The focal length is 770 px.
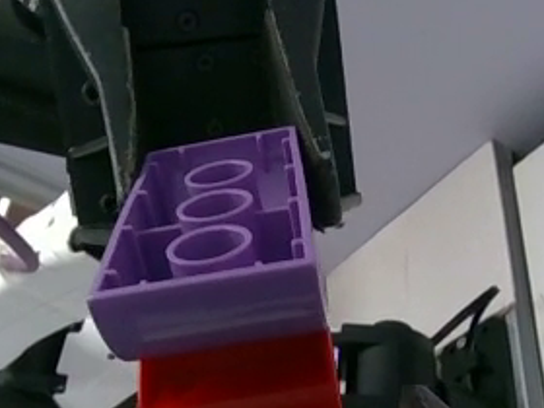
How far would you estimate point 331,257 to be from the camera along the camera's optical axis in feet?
2.933

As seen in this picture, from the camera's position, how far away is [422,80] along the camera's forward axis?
700 mm

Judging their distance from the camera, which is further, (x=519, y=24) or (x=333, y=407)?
(x=519, y=24)

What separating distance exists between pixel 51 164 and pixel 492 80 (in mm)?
426

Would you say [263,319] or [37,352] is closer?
[263,319]

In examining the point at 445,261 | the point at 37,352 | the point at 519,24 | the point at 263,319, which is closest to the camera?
the point at 263,319

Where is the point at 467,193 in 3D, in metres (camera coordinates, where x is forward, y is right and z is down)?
(0.731, 0.187, -0.009)

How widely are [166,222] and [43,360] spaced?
0.408m

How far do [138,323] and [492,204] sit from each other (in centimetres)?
62.0

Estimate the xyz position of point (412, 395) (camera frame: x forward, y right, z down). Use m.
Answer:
(0.131, 0.025, 0.034)

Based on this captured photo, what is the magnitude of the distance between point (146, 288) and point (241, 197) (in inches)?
1.23

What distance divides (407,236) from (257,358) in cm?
69.6

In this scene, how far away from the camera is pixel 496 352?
591 mm

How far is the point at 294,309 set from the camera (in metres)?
0.106

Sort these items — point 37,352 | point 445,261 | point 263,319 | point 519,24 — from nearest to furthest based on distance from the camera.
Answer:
point 263,319, point 37,352, point 519,24, point 445,261

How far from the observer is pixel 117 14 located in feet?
0.603

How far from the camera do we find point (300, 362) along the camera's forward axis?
11.2 centimetres

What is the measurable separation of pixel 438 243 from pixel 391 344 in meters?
0.251

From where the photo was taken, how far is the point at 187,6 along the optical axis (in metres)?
0.217

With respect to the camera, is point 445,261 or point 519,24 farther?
point 445,261

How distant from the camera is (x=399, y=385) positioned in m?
0.492

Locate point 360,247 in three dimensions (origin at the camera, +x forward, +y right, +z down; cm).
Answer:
(87.4, 10.2, 5.1)

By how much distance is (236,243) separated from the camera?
0.383 feet
